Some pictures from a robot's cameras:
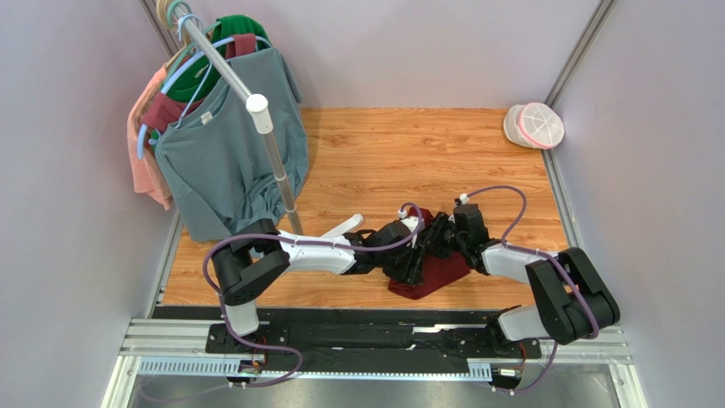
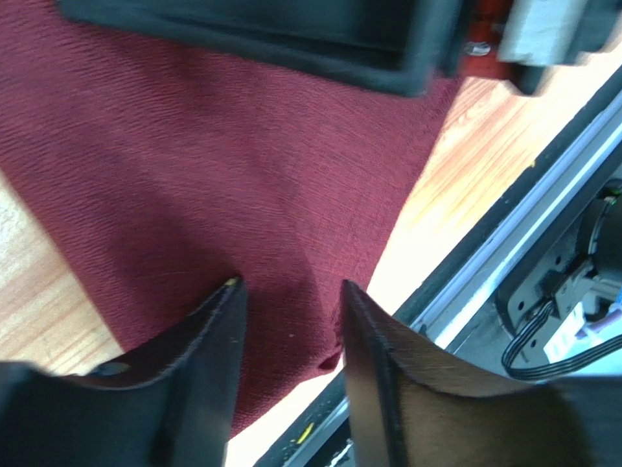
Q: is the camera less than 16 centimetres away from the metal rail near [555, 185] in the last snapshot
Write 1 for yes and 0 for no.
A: 0
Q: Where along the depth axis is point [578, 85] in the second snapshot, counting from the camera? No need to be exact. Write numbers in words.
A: twenty-five centimetres
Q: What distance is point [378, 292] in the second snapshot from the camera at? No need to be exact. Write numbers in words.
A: twenty centimetres
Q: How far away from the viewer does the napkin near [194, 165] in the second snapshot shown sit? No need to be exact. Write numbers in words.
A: fourteen centimetres
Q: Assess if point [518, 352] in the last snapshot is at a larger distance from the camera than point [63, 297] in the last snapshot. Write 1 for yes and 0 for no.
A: 1
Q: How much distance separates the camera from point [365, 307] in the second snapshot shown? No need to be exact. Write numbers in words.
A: eleven centimetres
